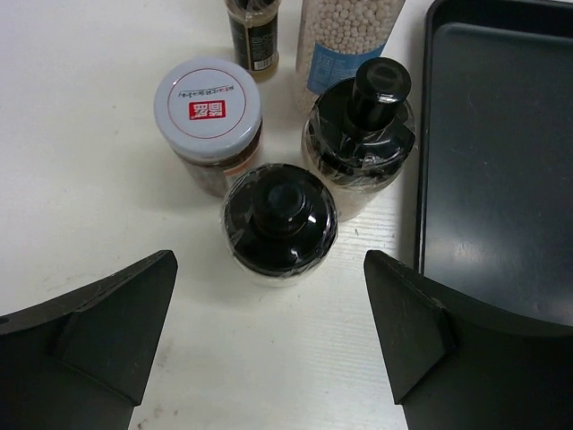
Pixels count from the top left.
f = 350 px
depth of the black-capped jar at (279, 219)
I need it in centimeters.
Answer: 14cm
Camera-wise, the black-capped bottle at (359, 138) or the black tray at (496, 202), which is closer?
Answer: the black-capped bottle
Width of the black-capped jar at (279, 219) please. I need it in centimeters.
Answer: 6cm
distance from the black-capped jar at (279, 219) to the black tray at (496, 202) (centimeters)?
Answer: 24cm
